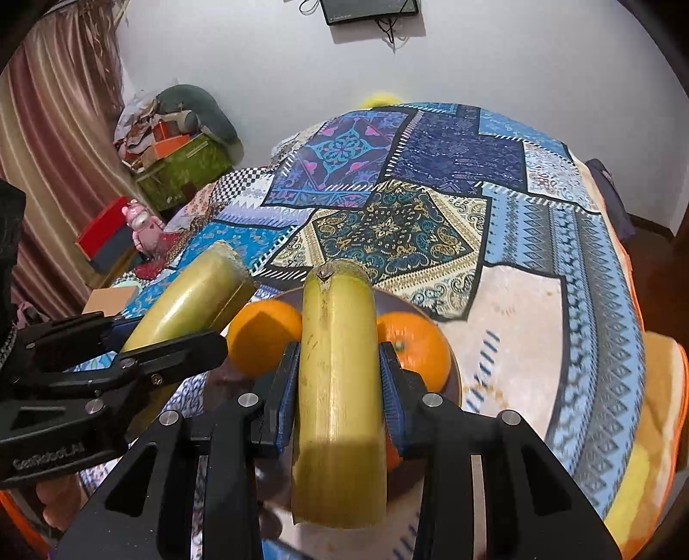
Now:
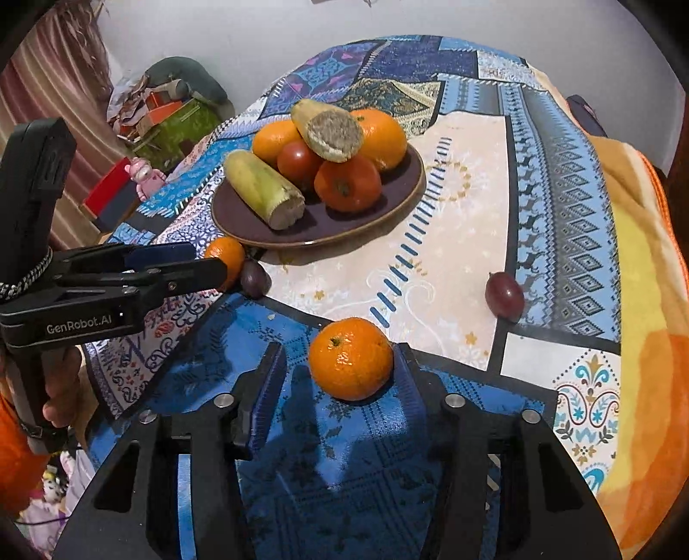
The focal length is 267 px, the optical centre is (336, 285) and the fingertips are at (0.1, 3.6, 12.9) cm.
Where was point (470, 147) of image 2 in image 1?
[519, 361]
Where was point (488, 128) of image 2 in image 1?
[542, 309]
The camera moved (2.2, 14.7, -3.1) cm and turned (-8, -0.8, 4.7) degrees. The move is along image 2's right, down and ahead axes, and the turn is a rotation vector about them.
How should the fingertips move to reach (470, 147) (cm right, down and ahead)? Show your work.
Same point in image 1: (519, 361)
Lens distortion: too large to triangulate
Depth ≈ 19.6 cm
Right of the camera ≈ 12.1 cm
Down from the camera ≈ -12.5 cm
Offset = (right, down, depth) − fingertips = (12.1, -12.5, 19.6) − (0.1, 3.6, 12.9) = (12.0, -16.1, 6.7) cm
Would the fingertips close on that exact spot? no
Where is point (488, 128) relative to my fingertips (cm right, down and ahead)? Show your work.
Same point in image 1: (542, 309)
Lens distortion: too large to triangulate
Depth ≈ 20.4 cm
Right of the camera ≈ 15.5 cm
Down from the camera ≈ -16.1 cm
Offset = (right, down, depth) − fingertips = (15.5, -16.1, 20.4) − (0.1, 3.6, 12.9) = (15.4, -19.7, 7.5) cm
Would the fingertips close on that exact spot? no
